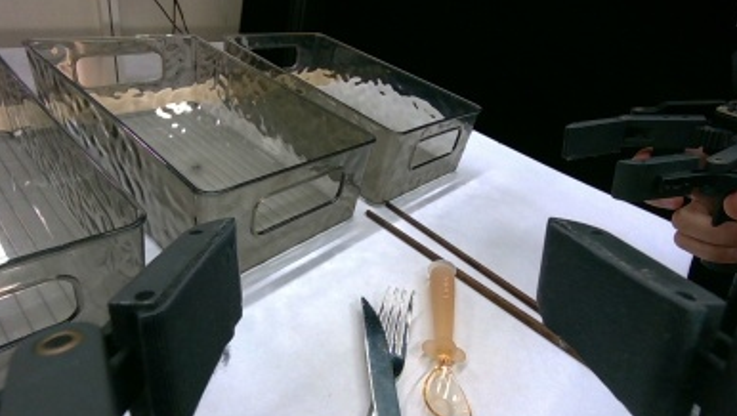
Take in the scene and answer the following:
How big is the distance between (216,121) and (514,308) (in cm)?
35.0

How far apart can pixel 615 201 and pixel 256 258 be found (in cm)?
44.9

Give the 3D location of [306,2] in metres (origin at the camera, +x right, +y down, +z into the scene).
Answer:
(-0.164, -0.541, 1.089)

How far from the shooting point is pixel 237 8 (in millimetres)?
1307

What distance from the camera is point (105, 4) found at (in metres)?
1.038

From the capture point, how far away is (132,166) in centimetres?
26.4

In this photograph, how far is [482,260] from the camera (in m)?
0.354

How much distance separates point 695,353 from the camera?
0.207 feet

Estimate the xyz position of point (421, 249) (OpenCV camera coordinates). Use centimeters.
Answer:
(4.4, 3.4, 34.8)

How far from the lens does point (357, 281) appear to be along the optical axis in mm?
300

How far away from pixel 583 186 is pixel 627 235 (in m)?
0.101

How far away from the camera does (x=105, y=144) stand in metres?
0.282

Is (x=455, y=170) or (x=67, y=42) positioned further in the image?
(x=455, y=170)

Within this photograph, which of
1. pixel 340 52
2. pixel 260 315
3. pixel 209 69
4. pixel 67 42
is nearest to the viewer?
pixel 260 315

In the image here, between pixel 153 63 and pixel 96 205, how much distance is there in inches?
9.45

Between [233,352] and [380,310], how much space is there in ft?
0.327

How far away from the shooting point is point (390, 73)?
0.512 meters

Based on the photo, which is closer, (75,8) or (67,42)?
(67,42)

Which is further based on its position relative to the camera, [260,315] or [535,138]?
[535,138]

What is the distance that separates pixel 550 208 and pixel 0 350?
465mm

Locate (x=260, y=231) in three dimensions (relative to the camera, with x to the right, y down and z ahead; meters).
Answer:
(-0.071, 0.016, 0.270)

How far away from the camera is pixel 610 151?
29.9 centimetres

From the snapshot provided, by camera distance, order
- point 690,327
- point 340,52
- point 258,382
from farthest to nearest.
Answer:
point 340,52 > point 258,382 > point 690,327
